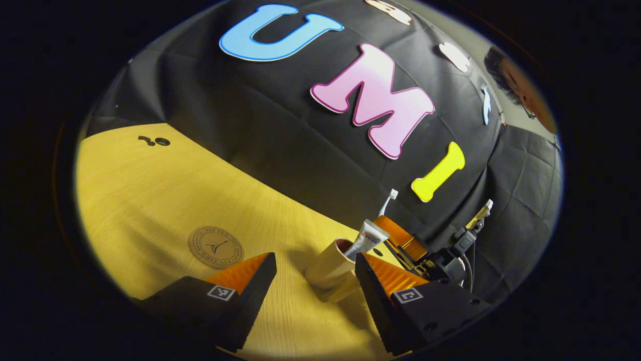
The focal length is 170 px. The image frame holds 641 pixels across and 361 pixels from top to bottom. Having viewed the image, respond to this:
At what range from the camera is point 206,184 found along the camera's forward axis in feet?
0.984

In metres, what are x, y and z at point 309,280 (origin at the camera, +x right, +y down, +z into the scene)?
(-0.019, 0.195, 0.234)

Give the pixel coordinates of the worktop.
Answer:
[146, 190]

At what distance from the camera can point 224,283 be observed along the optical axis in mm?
74

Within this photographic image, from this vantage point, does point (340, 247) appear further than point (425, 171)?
No

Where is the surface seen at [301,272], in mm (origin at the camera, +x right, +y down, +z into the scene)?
(-35, 188, 250)

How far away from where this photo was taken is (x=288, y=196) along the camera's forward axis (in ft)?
1.688

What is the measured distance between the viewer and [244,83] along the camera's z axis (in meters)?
0.330

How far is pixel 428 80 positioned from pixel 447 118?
0.185m

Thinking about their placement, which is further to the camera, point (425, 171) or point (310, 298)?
point (425, 171)

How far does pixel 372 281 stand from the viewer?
0.091 meters

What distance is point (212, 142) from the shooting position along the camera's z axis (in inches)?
15.90

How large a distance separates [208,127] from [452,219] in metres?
1.171

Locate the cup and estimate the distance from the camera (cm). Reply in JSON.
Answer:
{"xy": [326, 264], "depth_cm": 21.9}

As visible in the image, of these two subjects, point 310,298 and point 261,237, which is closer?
point 310,298

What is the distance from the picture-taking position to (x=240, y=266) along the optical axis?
0.101 metres

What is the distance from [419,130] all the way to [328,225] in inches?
18.68

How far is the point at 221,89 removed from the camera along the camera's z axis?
1.068 ft

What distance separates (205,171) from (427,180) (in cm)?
74.2
